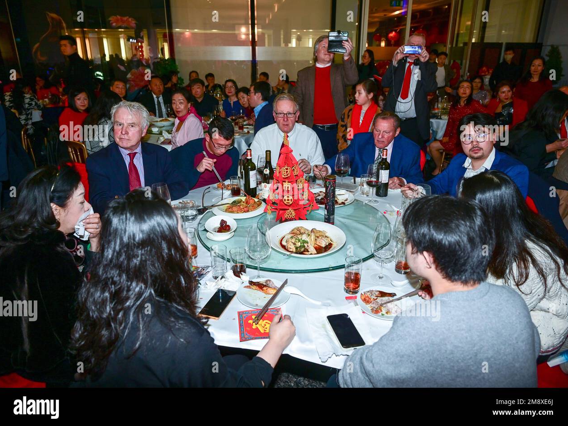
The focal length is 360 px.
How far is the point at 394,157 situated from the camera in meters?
3.40

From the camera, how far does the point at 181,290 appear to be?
1237 millimetres

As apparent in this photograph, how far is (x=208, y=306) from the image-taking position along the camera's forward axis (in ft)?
5.17

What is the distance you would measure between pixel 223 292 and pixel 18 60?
9.95 meters

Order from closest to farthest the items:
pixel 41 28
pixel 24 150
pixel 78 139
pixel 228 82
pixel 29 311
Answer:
pixel 29 311 < pixel 24 150 < pixel 78 139 < pixel 228 82 < pixel 41 28

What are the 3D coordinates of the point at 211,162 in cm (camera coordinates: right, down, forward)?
(-59, -41, 288)

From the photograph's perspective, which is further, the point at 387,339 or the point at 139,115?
the point at 139,115

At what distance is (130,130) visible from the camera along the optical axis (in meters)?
2.72

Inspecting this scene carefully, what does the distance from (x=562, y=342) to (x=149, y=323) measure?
179cm

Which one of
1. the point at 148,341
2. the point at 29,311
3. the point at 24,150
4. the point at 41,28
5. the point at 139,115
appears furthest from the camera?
the point at 41,28

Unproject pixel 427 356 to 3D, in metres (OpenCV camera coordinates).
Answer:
(0.43, 0.43, 1.06)

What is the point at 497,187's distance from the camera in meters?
1.57

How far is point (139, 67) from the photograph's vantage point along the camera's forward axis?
9.47 m

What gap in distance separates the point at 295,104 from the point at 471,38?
9311mm

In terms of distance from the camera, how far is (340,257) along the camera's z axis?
1868mm

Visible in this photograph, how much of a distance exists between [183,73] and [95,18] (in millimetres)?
2406

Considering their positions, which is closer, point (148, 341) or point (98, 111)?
point (148, 341)

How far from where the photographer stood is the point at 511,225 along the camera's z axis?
1.58 meters

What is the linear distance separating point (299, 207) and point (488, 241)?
3.91 feet

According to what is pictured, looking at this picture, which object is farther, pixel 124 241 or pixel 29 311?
pixel 29 311

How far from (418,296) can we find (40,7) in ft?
34.6

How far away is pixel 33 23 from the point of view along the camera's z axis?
839 cm

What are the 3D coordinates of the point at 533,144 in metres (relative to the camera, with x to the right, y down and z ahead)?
(2.56, -0.71, 3.67)
